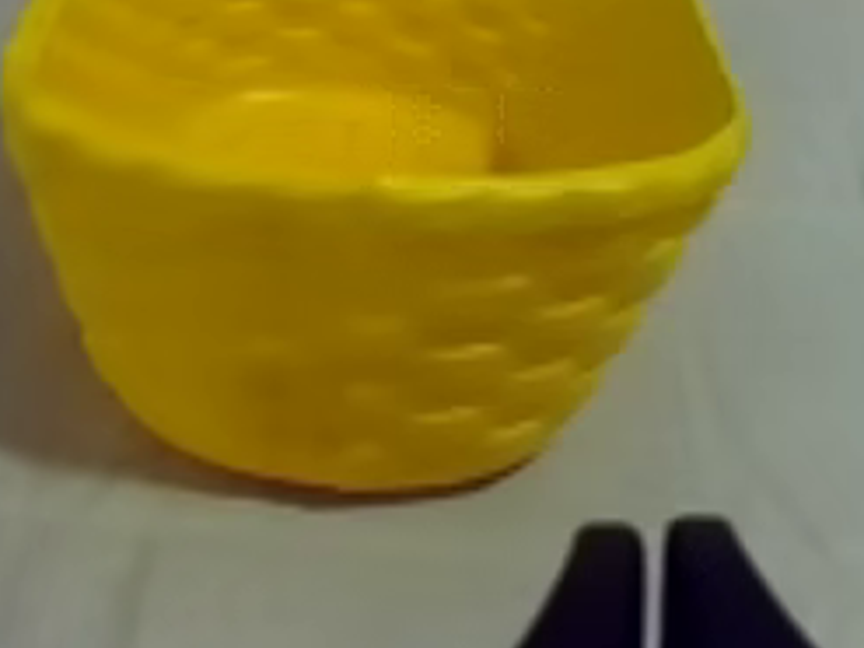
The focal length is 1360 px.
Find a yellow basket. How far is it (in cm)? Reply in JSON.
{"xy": [379, 131], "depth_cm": 50.6}
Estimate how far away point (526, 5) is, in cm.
49.8
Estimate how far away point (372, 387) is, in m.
0.33
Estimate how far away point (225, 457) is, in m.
0.35
